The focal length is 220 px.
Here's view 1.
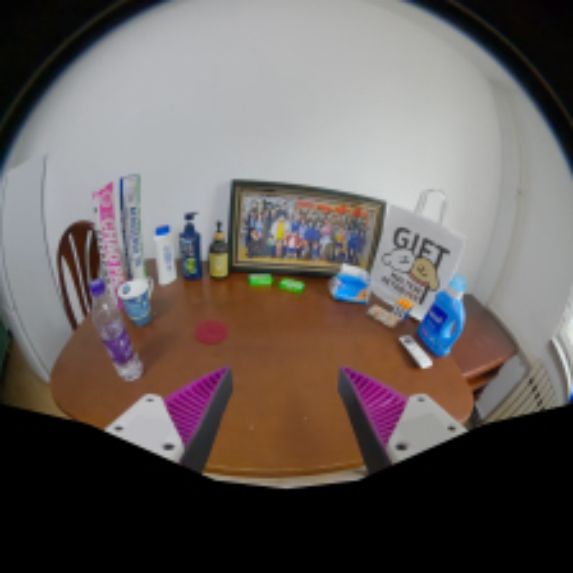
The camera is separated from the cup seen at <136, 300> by 0.461 meters.
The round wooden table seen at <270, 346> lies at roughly 0.536 meters from the camera.
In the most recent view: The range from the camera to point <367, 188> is 0.828 meters.
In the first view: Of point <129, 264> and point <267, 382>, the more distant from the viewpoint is point <129, 264>.
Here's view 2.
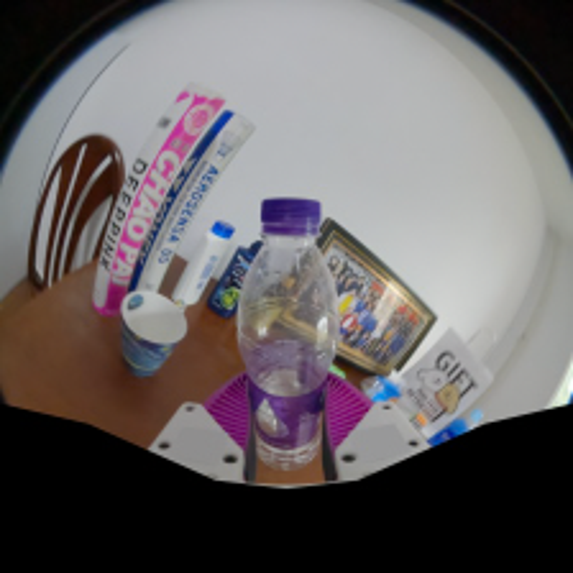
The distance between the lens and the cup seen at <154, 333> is 0.279 meters.
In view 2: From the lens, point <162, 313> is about 0.285 meters away.
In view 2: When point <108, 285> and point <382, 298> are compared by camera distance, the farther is point <382, 298>.
